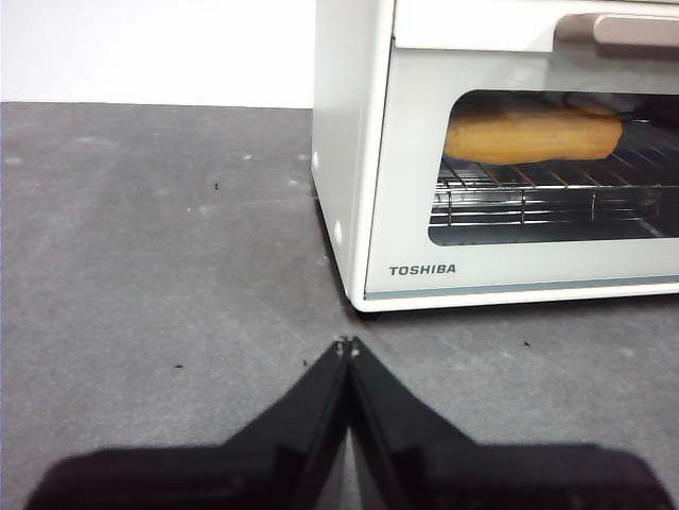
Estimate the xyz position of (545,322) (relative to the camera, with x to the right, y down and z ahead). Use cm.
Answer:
(13.6, 4.6, 33.1)

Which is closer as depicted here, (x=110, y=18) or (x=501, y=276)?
(x=501, y=276)

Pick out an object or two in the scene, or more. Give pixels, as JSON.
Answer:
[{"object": "corn", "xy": [530, 132]}]

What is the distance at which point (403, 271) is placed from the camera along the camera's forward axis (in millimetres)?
280

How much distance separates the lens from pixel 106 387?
10.24 inches

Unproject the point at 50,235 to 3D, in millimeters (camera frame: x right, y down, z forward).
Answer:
(-234, -16, 381)

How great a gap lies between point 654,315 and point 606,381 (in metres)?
0.094

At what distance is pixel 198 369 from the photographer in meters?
0.275

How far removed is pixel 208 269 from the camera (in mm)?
356

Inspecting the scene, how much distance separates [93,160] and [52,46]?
9.43 inches

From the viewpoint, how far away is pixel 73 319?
302mm

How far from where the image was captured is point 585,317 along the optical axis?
33.9 cm

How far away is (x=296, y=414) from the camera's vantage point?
0.088m

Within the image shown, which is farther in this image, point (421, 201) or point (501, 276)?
point (501, 276)

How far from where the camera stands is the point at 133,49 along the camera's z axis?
25.28 inches

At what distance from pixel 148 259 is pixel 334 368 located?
29.4cm

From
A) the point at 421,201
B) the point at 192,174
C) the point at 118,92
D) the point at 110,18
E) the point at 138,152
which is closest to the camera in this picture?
the point at 421,201

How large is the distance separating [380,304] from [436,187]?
0.251ft
